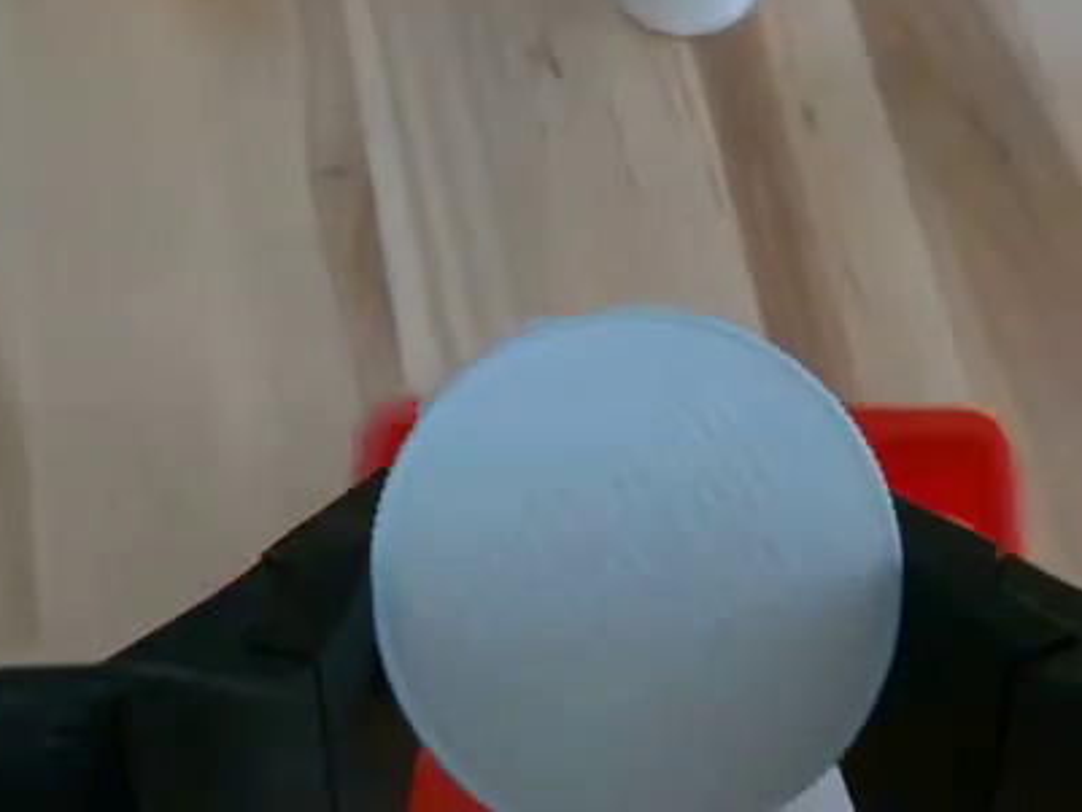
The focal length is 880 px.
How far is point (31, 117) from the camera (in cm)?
22.8
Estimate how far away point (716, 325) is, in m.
0.075
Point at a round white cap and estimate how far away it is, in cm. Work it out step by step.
Position in the image: (638, 540)
Endpoints: (373, 561), (899, 561)
Size in the image = 899 - 373 = 526 px
True size: about 4.5 cm
Depth = focal length * true size / size in the image = 880 * 4.5 / 526 = 7.5 cm
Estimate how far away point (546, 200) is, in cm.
22.0
